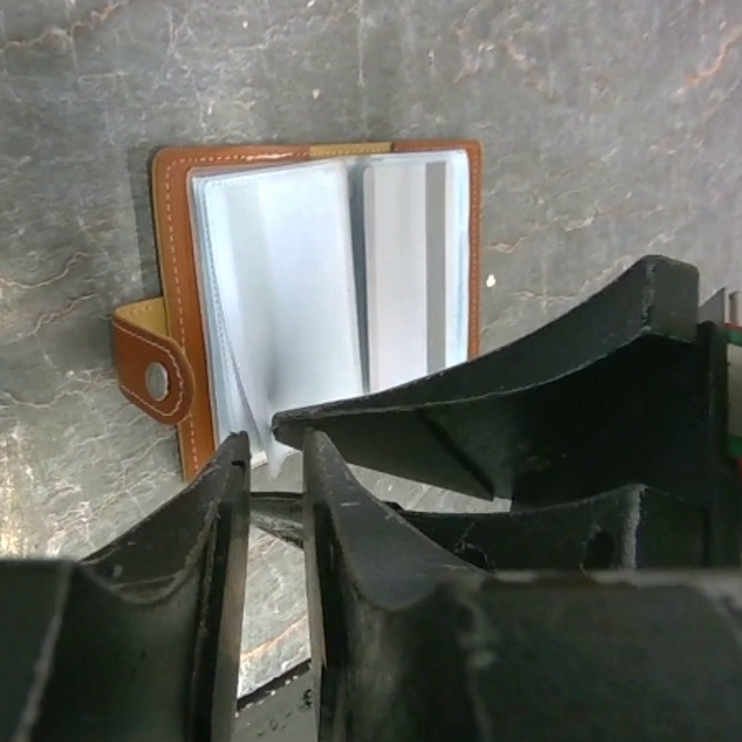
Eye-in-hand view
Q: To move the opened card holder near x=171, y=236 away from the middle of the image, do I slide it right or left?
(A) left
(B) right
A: (A)
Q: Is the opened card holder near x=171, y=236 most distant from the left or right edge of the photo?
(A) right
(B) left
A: (A)
